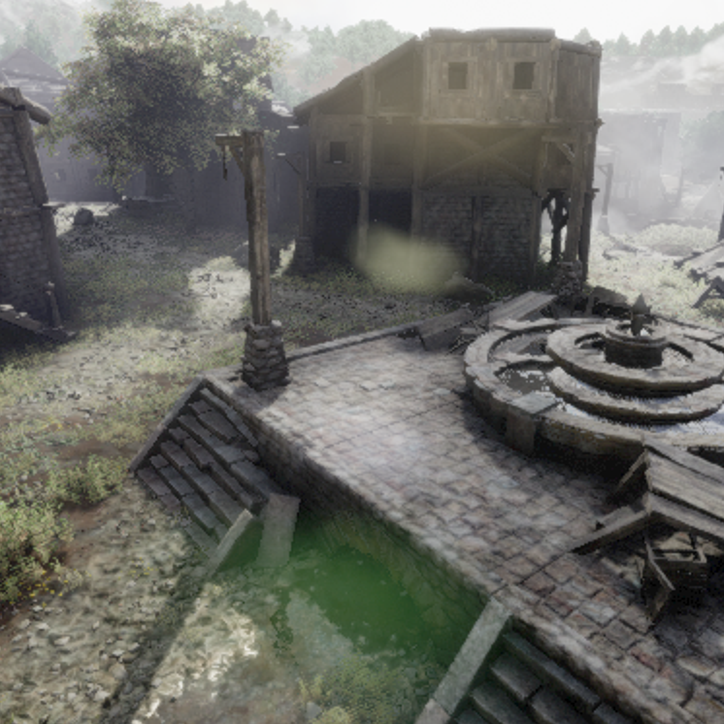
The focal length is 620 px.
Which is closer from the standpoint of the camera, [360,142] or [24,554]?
[24,554]

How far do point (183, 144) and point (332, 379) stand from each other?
22.3 metres

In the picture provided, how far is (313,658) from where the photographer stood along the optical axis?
820 cm

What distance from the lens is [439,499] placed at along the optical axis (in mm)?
8826

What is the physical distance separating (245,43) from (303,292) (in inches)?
852

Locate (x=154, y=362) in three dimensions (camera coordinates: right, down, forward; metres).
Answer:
(-5.57, -0.04, 17.09)

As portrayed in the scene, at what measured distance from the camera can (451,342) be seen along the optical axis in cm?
1480

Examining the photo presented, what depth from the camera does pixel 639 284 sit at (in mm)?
26290

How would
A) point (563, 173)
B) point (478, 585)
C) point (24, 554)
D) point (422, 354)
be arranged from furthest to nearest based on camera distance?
1. point (563, 173)
2. point (422, 354)
3. point (24, 554)
4. point (478, 585)

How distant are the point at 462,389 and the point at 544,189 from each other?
1631 cm

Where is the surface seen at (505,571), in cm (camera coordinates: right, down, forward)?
(173, 249, 744)

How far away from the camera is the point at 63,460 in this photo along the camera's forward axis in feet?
42.1

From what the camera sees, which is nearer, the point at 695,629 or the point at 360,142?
the point at 695,629

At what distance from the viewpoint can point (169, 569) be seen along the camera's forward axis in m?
9.81

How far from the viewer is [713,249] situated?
28098 millimetres

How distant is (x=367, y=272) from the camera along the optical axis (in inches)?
1104

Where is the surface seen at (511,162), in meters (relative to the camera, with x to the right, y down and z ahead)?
(6.18, -8.25, 24.96)

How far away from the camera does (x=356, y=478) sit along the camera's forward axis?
9.16m

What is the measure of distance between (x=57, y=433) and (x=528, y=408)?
33.4 feet

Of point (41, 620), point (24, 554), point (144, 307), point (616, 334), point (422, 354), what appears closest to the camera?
point (41, 620)

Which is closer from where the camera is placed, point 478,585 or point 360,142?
point 478,585

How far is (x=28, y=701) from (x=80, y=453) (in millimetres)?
6114

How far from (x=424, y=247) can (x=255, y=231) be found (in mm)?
15794
